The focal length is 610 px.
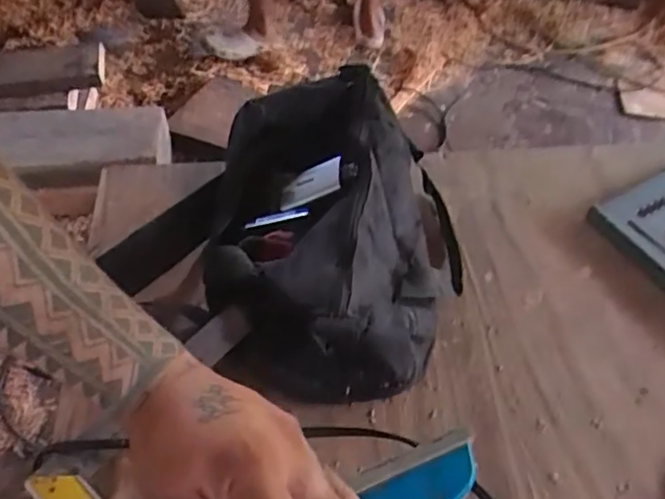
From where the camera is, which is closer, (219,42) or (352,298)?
(352,298)

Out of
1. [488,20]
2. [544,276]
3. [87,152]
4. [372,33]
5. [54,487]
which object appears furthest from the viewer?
[488,20]

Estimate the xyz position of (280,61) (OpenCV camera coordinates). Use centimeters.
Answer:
(-16.9, -61.3, 199.8)

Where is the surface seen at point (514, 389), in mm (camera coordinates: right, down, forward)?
(177, 135, 594)

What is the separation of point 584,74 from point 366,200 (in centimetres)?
208.8

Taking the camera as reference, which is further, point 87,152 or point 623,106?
point 623,106

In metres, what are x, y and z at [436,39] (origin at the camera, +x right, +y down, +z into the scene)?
(0.389, -0.785, 2.286)

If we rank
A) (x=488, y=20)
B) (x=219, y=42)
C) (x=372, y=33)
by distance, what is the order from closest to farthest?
(x=219, y=42), (x=372, y=33), (x=488, y=20)

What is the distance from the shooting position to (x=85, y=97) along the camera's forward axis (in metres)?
1.780

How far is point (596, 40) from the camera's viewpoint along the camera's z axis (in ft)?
8.157

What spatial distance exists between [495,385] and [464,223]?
0.191 m

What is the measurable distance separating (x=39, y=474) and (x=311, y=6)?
6.486ft

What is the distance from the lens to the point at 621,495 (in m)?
0.536

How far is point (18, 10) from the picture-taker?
2026mm

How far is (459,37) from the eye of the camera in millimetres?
2320

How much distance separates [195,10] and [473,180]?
162.9cm

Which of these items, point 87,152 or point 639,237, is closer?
point 639,237

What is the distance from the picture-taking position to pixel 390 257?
608 mm

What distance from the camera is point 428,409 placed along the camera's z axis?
58.5 cm

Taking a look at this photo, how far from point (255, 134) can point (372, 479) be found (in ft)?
1.377

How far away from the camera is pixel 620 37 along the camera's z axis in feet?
8.313

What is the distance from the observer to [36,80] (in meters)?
1.644

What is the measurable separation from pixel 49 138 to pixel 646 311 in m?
1.443
